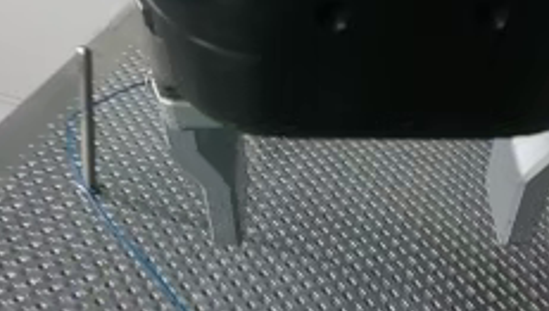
* **greater camera distance (the spot at pixel (x=314, y=148), the spot at pixel (x=81, y=252)):** spot at pixel (x=314, y=148)
* **the upright post near (x=86, y=122) observed depth (centimetres):** 66.8
* **the upright post near (x=86, y=122) / the spot at pixel (x=53, y=115) distance (centimetres):** 16.0
